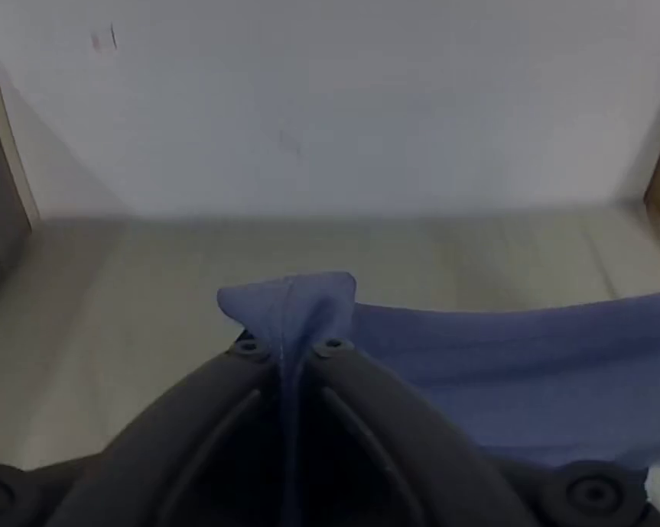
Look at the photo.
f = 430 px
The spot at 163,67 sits 66.3 cm from the camera.
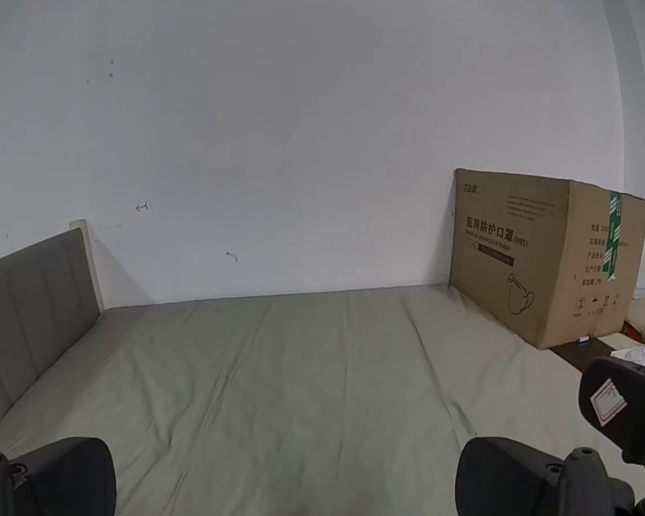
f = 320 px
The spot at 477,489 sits 6.9 cm from the camera.
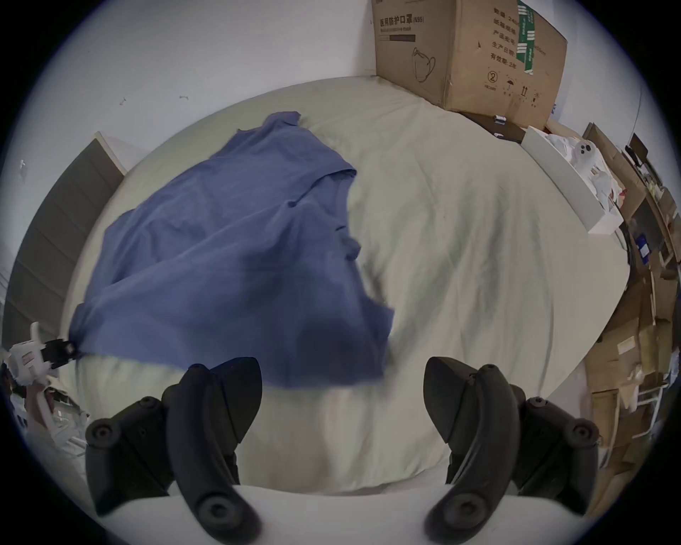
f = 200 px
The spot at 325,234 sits 19.3 cm from the camera.
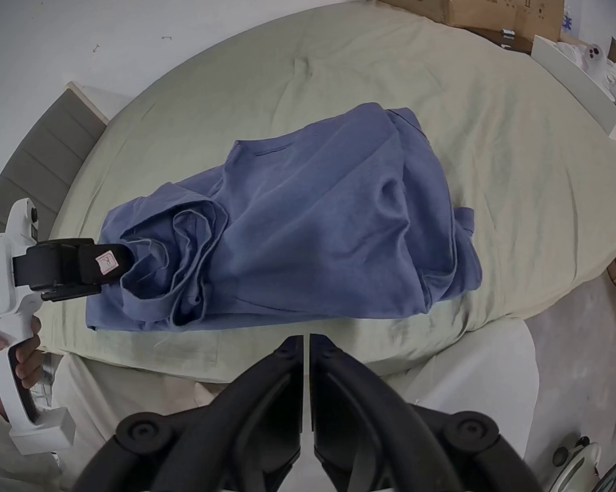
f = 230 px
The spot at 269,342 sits 16.0 cm from the camera.
